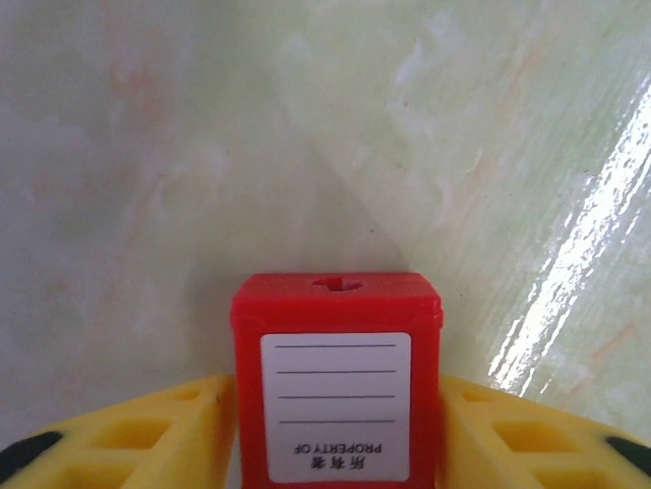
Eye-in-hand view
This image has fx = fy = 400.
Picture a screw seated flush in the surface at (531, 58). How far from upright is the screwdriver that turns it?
Around 0°
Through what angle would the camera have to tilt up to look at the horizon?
Around 81°
